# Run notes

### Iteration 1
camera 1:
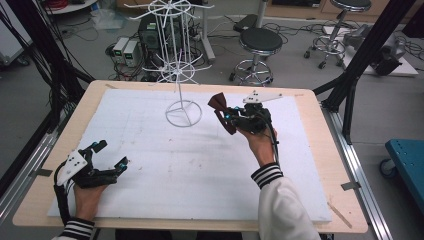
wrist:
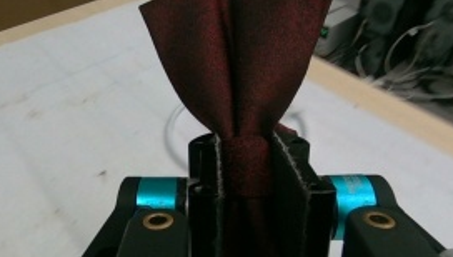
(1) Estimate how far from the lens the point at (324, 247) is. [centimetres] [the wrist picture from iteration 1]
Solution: Its depth is about 8.1 centimeters.

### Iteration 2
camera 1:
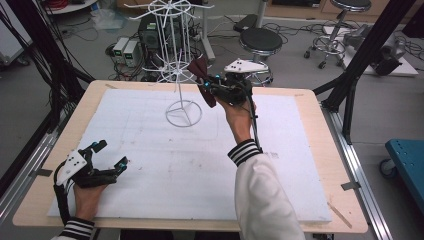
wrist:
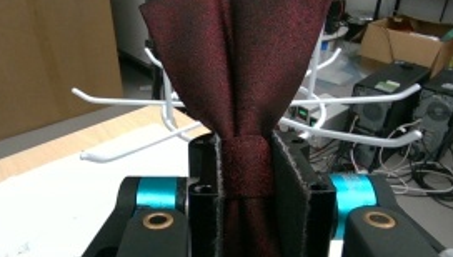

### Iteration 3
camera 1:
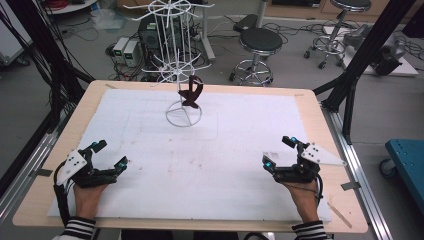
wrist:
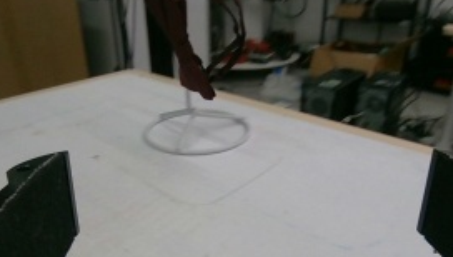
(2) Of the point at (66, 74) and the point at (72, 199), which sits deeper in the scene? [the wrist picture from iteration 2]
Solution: The point at (66, 74) is further away.
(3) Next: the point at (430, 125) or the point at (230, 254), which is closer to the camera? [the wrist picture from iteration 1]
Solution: The point at (230, 254).
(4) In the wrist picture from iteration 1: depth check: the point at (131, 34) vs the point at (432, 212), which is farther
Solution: Probably the point at (131, 34).
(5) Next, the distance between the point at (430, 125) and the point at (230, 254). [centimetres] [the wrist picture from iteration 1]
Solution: Close to 35.6 centimeters.
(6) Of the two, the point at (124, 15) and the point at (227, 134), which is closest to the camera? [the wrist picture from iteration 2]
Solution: That's the point at (227, 134).
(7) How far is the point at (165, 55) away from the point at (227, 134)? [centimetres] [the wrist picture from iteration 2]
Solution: It comes to 3.0 centimeters.
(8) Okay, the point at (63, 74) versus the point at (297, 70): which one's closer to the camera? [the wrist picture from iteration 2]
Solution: Closer: the point at (297, 70)
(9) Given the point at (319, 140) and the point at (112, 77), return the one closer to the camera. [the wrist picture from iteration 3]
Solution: The point at (319, 140) is closer.
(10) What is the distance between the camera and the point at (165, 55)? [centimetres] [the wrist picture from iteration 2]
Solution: That's 11.0 centimeters.
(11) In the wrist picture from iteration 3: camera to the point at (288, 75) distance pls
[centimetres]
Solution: The camera is 310.2 centimeters from the point at (288, 75).
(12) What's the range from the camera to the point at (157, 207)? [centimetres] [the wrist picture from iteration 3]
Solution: It's about 31.9 centimeters away.
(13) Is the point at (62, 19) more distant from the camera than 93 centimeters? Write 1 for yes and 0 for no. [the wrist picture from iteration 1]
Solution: 0
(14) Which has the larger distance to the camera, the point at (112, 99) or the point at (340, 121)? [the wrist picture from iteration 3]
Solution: Probably the point at (340, 121).
